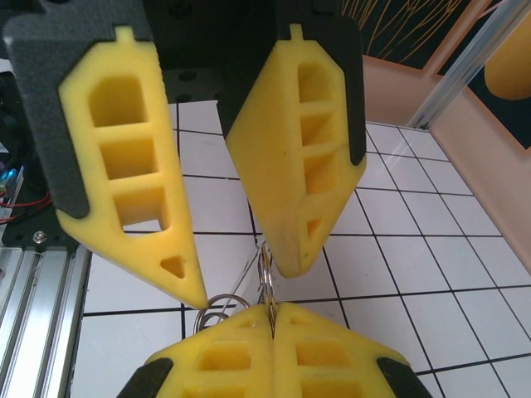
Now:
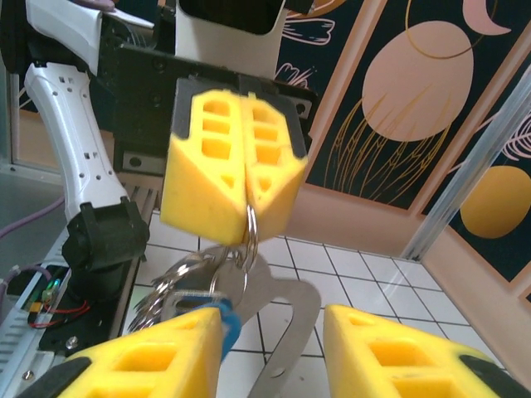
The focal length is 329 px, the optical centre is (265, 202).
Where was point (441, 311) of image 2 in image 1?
[445, 182]
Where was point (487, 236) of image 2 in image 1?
[510, 98]
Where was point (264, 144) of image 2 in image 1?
moved
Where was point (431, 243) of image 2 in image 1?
[444, 109]
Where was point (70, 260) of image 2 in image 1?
[9, 146]
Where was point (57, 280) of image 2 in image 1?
[12, 171]
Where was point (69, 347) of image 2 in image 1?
[37, 241]
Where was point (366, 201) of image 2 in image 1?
[374, 61]
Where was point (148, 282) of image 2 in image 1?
hidden
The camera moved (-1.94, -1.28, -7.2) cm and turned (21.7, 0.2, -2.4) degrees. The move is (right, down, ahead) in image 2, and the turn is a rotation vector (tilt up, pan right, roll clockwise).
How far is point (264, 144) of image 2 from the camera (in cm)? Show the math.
Match in image 1: it moved, so can't triangulate
Depth ≈ 12.2 cm
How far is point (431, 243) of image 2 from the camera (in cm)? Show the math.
Match in image 1: (444, 109)
Lens distortion: small
Corrected for the turn = (444, 109) rotated by (-21.7, -0.2, 2.4) degrees = (438, 243)
Disparity in x = 438 - 431 = 7 px, too small to triangulate
Depth ≈ 91.1 cm
